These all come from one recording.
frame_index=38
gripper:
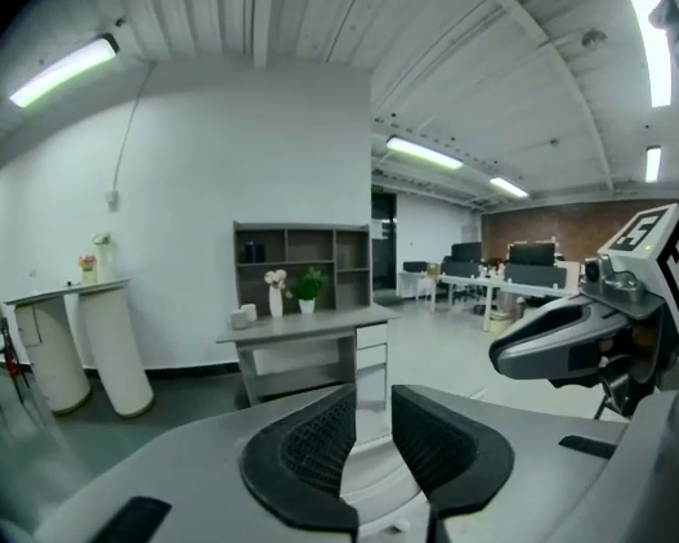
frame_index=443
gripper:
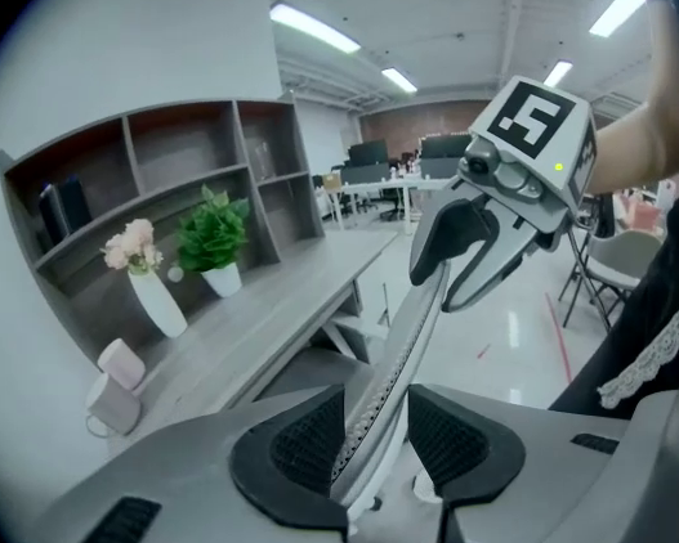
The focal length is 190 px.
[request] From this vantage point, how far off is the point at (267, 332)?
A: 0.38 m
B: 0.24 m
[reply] A
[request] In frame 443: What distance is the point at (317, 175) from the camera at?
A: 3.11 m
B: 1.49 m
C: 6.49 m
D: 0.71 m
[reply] A
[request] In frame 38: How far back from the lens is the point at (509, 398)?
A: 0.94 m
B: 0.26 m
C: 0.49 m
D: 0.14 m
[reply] A
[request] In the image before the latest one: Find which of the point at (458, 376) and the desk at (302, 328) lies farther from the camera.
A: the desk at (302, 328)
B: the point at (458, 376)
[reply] B
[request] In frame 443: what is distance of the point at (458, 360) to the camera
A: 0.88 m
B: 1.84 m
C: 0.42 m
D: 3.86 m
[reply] A
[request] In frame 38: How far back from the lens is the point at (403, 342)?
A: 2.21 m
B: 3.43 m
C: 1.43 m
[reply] A
